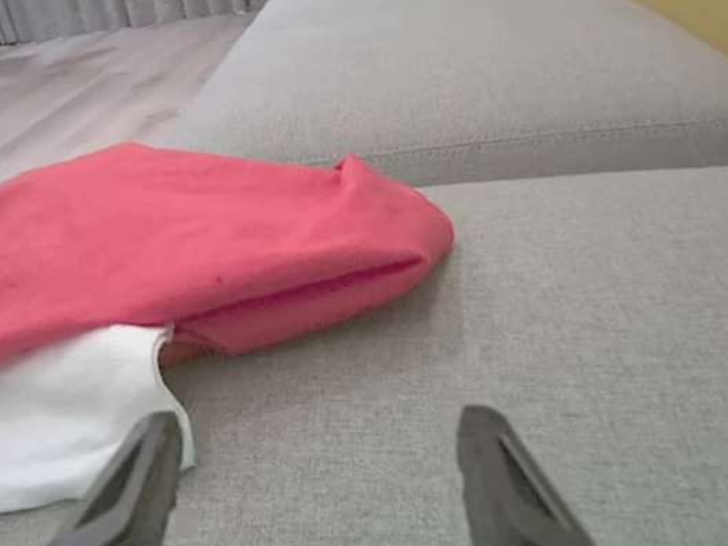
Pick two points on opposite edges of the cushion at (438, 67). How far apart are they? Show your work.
Actual size ~ 48.6 cm
Opposite edges: (206, 84), (712, 49)
Size in pixels = sqrt((712 - 206)**2 + (84 - 49)**2) = 507 px
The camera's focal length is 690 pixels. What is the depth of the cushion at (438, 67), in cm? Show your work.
Distance = focal length * actual size / size in pixels = 690 * 48.6 / 507 = 66.1 cm
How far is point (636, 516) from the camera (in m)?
0.17
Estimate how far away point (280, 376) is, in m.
0.23
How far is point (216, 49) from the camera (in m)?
2.65
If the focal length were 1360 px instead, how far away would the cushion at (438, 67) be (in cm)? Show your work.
Distance = focal length * actual size / size in pixels = 1360 * 48.6 / 507 = 130.4 cm
